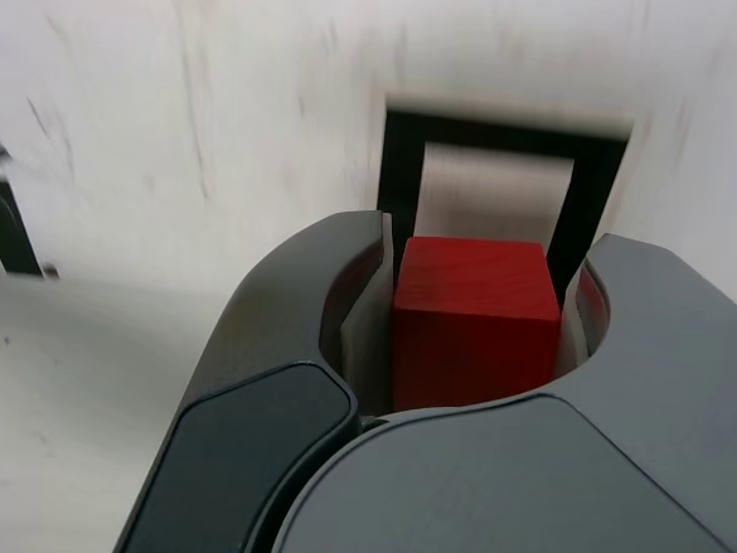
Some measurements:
* **measured depth of point (49, 137):** 214 mm
* **estimated depth of point (22, 148):** 218 mm
* **distance camera to point (125, 144):** 213 mm
* **additional distance point (111, 160) beyond point (504, 52):** 40 mm
